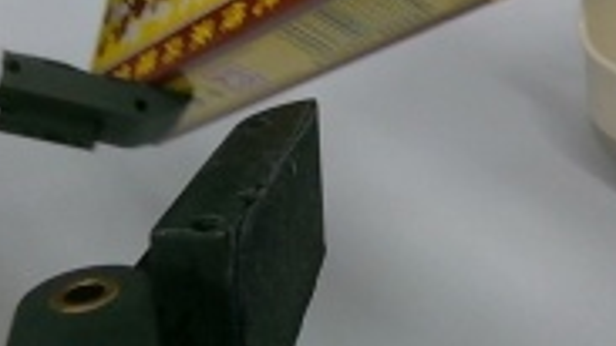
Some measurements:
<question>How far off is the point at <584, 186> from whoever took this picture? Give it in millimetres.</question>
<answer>That's 267 millimetres.</answer>
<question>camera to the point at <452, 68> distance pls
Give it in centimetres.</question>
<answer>The point at <452, 68> sits about 31.8 centimetres away.</answer>
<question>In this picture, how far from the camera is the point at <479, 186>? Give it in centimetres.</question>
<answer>The depth is 27.8 centimetres.</answer>
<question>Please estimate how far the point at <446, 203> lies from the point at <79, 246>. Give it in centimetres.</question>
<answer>Close to 14.2 centimetres.</answer>
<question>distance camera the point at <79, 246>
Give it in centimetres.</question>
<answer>Close to 30.7 centimetres.</answer>
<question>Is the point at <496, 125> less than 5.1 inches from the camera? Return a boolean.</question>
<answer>false</answer>
